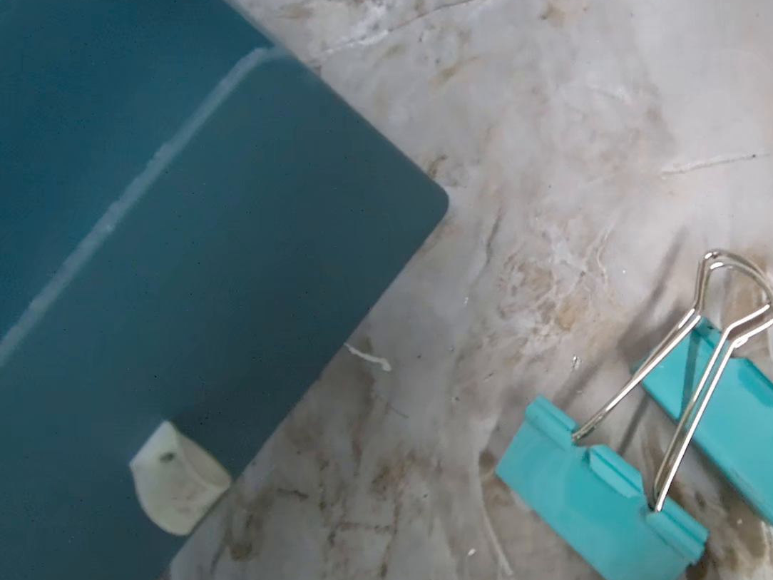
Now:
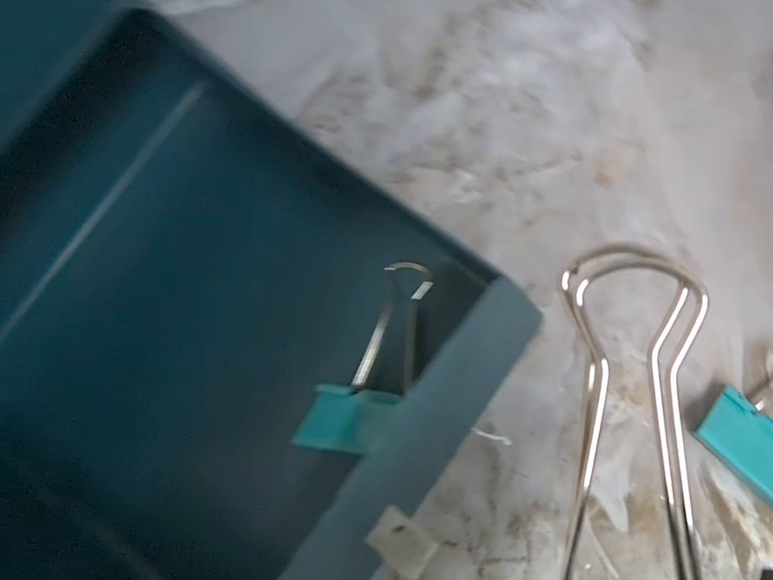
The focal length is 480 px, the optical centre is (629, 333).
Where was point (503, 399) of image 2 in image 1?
[387, 307]
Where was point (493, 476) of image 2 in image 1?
[363, 411]
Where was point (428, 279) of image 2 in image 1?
hidden
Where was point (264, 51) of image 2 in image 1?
out of view
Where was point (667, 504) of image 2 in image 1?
hidden
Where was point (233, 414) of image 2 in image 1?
hidden
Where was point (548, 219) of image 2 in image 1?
[472, 68]
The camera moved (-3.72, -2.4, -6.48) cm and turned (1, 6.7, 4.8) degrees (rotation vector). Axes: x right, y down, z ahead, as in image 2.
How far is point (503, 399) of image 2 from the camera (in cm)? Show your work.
In image 1: (387, 307)
Lens distortion: small
Corrected for the turn = (387, 307) rotated by (-1, -6.7, -4.8) degrees = (311, 338)
Disparity in x = 311 - 503 = -192 px
Pixels from centre = 311 - 629 = -318 px
Depth = (focal length · move right - pixels from centre · move ahead) / disparity = (480 · (-3.72) - (-318) · (-6.48)) / (-192) = (-1785.6 - 2060.64) / (-192) = -3846.24 / (-192) = 20.0 cm
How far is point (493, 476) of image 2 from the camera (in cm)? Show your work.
In image 1: (363, 411)
Lens distortion: small, but non-square pixels can throw off triangulation
Depth ≈ 19.7 cm
